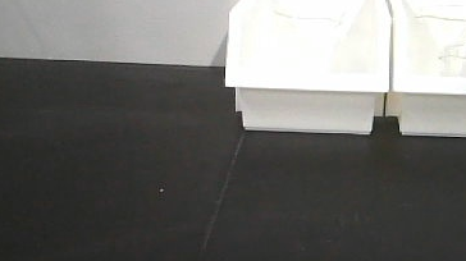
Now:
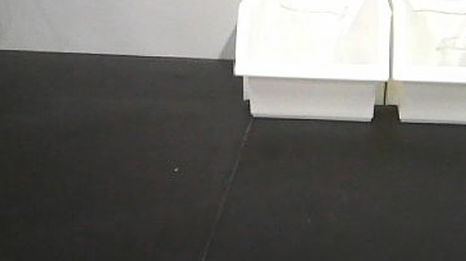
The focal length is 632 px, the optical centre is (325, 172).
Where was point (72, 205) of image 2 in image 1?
[46, 231]
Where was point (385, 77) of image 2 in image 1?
[385, 88]
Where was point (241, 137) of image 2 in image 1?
[232, 153]
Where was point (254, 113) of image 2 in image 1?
[246, 126]
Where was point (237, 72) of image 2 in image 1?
[228, 83]
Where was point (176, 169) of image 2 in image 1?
[161, 189]
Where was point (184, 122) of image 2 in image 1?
[172, 135]
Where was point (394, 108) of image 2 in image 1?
[395, 119]
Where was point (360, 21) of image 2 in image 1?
[358, 27]
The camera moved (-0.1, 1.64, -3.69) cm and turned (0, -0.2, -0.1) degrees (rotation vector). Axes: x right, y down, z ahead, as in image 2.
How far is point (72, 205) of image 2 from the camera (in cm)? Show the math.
In image 1: (46, 231)
Lens distortion: small
With the camera's turn undone = (46, 231) rotated by (0, 0.2, 0.1) degrees = (49, 230)
Parallax in y = 230 − 205 = 25 px
Pixels from centre = 230 − 172 = 58 px
Depth = (focal length × move down − pixels from centre × move ahead) / parallax = (632 × 1.64 − 58 × (-3.69)) / 25 = (1036.48 − (-214.02)) / 25 = 1250.5 / 25 = 50.0 cm
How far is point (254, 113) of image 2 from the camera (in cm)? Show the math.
In image 1: (246, 126)
Lens distortion: small
With the camera's turn undone = (246, 126) rotated by (0, 0.2, 0.1) degrees = (248, 126)
Parallax in y = 126 − 113 = 13 px
Pixels from centre = 126 − 172 = -46 px
Depth = (focal length × move down − pixels from centre × move ahead) / parallax = (632 × 1.64 − (-46) × (-3.69)) / 13 = (1036.48 − 169.74) / 13 = 866.74 / 13 = 66.7 cm
